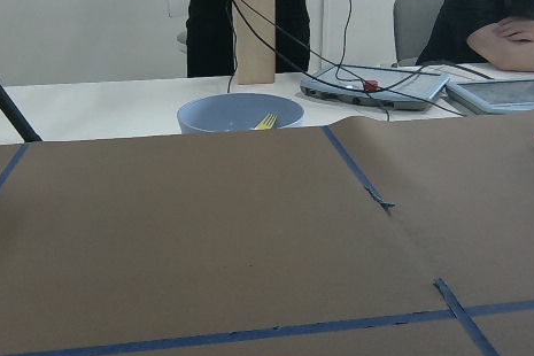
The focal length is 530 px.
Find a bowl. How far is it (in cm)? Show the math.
Position in the image: (233, 110)
Edge pixels: (177, 115), (301, 107)
Span in the image = √((301 − 177)² + (115 − 107)²) = 124 px
True span ≈ 19.5 cm
Distance = focal length × true span / span in the image = 530 × 19.5 / 124 = 83.3 cm
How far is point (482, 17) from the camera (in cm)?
146.3
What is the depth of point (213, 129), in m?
0.877
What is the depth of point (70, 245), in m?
0.476
